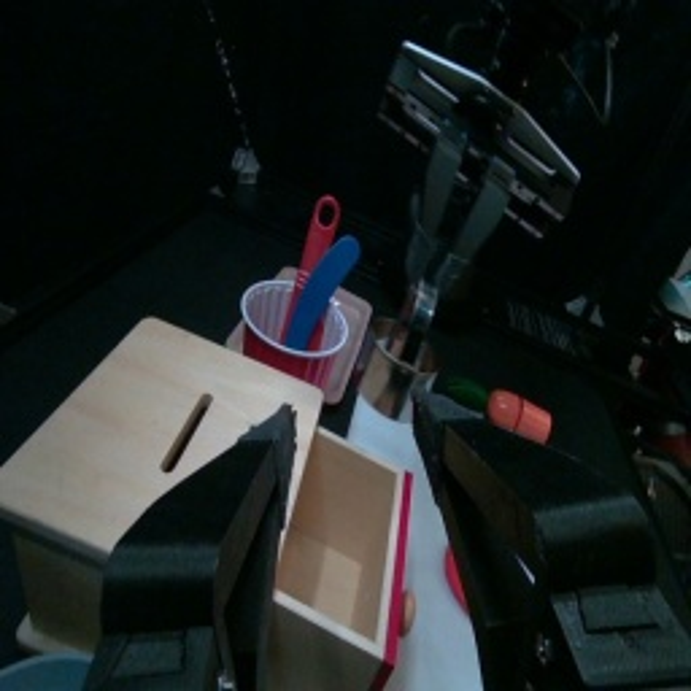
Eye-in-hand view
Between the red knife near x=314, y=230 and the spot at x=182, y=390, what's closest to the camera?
The spot at x=182, y=390
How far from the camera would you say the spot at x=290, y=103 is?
~814 mm
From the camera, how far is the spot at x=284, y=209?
~806 mm
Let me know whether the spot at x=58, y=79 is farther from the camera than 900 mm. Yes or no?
No
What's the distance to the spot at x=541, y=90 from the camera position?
~724 mm
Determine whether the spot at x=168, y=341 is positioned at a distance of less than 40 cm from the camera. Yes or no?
Yes
